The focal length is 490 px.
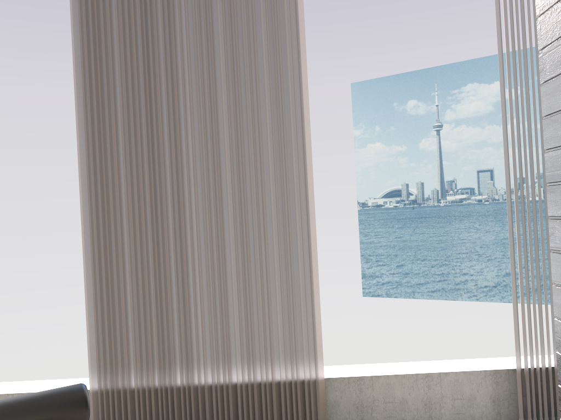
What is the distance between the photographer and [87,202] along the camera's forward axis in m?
2.36

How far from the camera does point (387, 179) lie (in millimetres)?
32194

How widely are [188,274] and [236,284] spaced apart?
0.77 feet

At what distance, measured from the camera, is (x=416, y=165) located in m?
31.2

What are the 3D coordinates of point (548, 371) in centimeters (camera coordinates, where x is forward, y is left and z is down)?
(237, -130, 79)

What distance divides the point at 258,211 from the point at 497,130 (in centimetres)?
2975

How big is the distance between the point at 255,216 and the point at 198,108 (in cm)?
59

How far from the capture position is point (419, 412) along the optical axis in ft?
7.80

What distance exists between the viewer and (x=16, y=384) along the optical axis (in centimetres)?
255

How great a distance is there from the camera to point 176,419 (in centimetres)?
231

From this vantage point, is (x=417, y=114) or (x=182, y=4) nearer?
(x=182, y=4)

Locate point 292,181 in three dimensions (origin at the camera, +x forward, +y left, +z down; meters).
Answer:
(2.35, -0.06, -0.14)

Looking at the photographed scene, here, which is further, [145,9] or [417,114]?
[417,114]

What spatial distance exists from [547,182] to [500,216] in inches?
1159

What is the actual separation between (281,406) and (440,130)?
99.6ft

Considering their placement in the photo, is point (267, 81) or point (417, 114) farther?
point (417, 114)

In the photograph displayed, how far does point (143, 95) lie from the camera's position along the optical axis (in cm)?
233

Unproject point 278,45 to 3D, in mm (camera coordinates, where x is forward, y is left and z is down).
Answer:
(2348, 12, -798)

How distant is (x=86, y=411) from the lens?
98cm

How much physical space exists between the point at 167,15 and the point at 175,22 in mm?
49

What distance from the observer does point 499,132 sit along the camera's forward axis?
2863 centimetres
